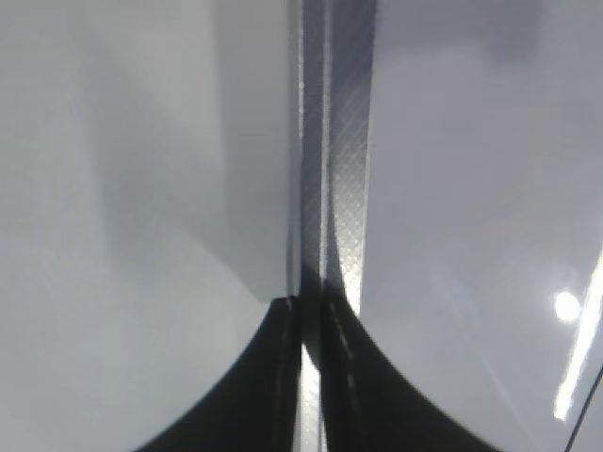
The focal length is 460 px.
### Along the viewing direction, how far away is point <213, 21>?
Point <213, 21> has a depth from the camera of 0.105 m.

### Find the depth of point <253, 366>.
Relative to the camera, point <253, 366> sits at a depth of 0.083 m.

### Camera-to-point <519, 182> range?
Point <519, 182> appears at a camera distance of 0.124 m.

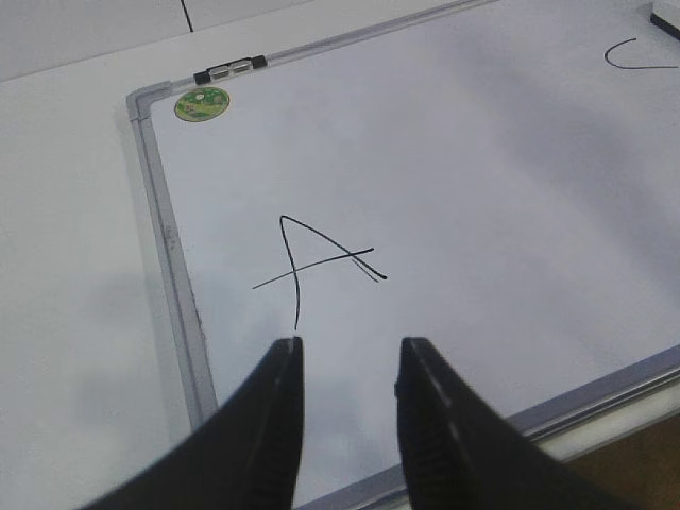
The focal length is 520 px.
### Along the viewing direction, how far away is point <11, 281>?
Point <11, 281> has a depth from the camera of 0.360 m.

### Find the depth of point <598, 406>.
Relative to the camera, point <598, 406> sits at a depth of 0.269 m.

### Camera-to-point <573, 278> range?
Point <573, 278> appears at a camera distance of 0.319 m.

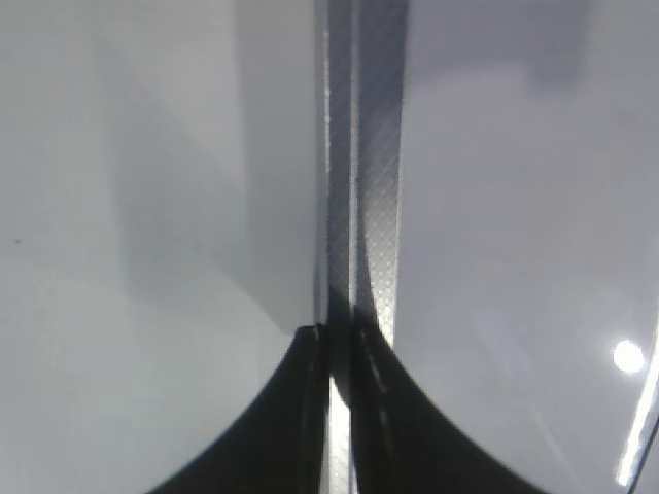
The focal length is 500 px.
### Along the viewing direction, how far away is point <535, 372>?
Point <535, 372> has a depth from the camera of 0.145 m.

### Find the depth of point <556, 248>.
Relative to the camera, point <556, 248> sits at a depth of 0.131 m.

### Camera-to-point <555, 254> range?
Point <555, 254> appears at a camera distance of 0.132 m.

